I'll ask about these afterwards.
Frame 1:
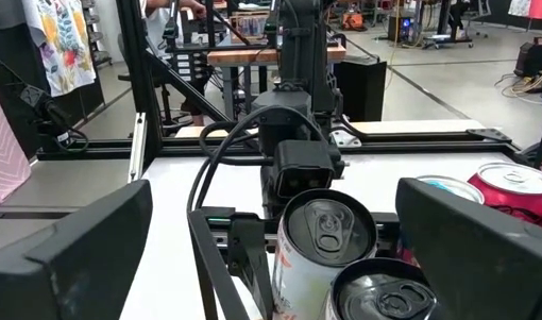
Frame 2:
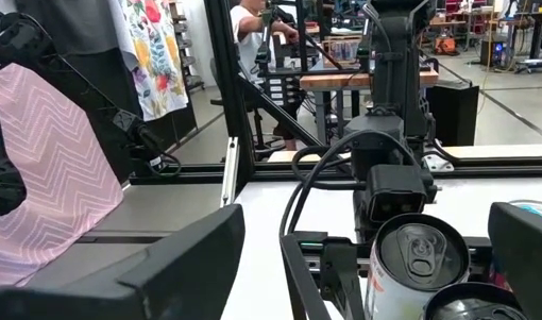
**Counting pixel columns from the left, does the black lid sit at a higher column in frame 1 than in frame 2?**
no

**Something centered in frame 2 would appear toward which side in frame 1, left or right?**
left

